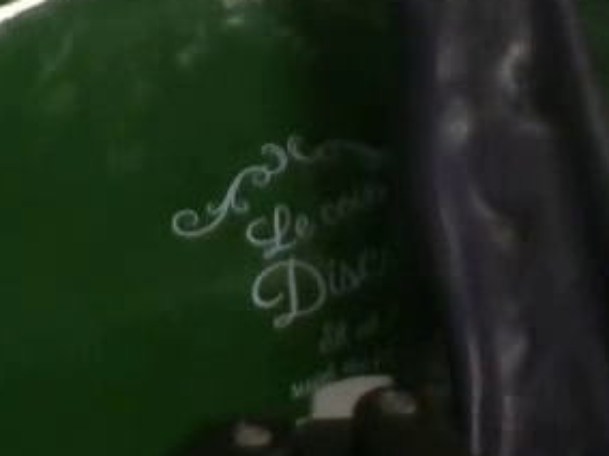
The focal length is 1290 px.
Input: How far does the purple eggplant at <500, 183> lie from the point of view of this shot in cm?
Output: 18 cm
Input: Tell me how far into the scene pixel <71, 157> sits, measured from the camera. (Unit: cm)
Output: 23 cm
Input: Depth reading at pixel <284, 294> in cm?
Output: 23 cm
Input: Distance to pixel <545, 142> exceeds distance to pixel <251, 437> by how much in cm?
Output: 4 cm
